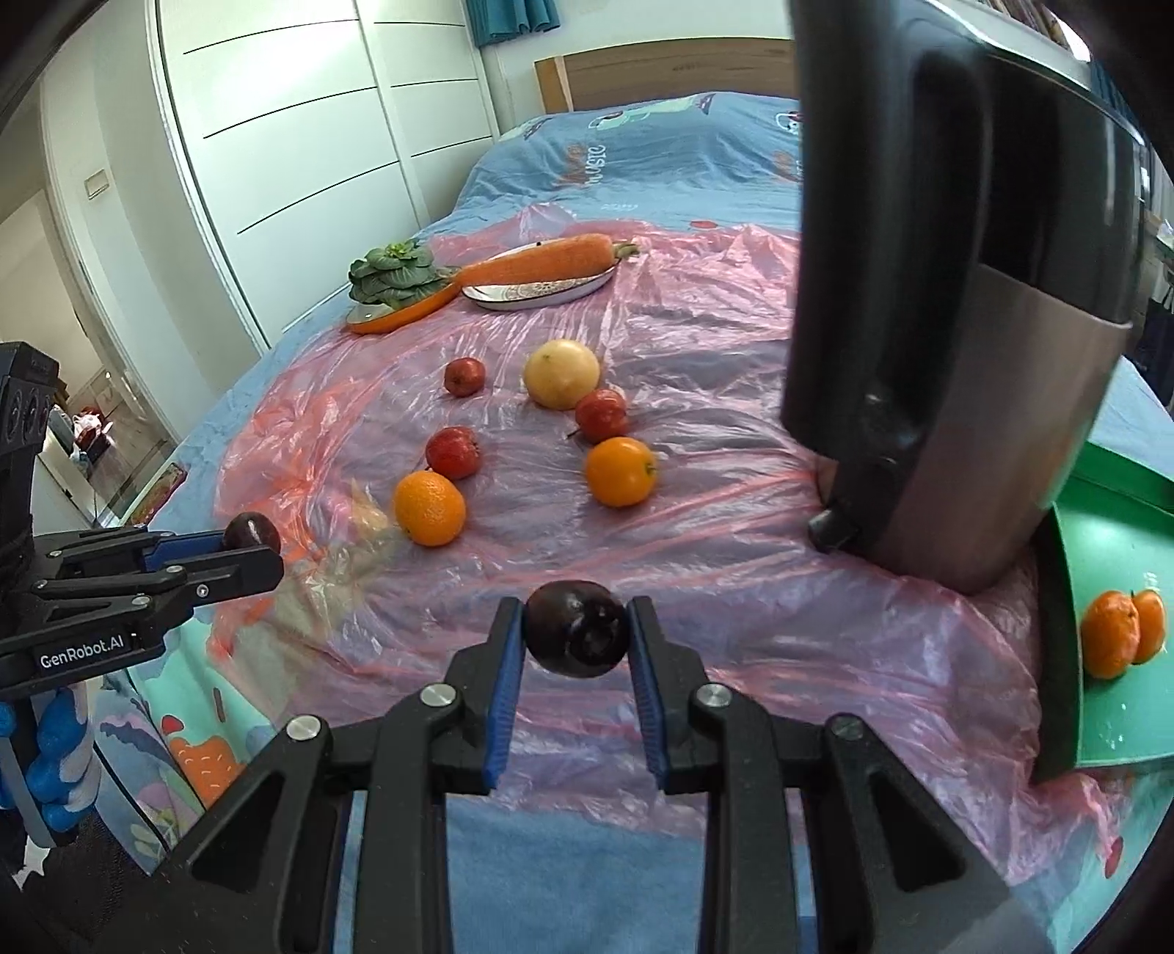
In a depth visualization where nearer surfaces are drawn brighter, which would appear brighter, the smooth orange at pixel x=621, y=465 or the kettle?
the kettle
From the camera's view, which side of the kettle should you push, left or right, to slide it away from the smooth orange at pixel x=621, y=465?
left
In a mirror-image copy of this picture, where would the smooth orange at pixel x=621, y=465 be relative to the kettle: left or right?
right
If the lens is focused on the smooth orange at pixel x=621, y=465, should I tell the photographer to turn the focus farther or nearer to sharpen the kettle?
nearer
